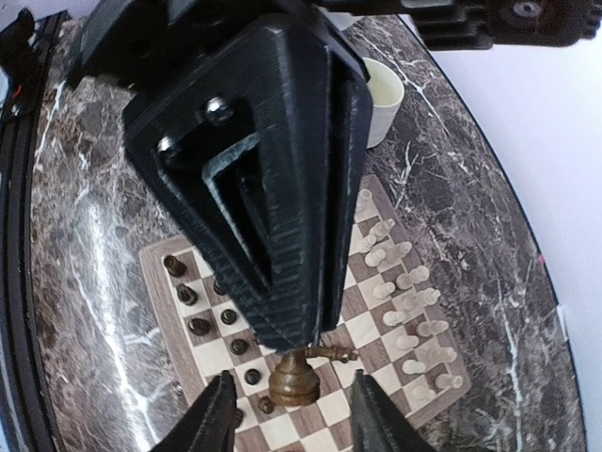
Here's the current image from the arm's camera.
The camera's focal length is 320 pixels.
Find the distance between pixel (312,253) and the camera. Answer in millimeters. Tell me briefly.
The depth is 73 millimetres.
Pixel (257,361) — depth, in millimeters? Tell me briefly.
Its depth is about 287 millimetres.
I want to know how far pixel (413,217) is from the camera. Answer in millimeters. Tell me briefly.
About 399 millimetres.
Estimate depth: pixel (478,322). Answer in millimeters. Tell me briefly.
The depth is 362 millimetres.
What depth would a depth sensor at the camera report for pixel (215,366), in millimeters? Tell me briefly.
Its depth is about 279 millimetres.
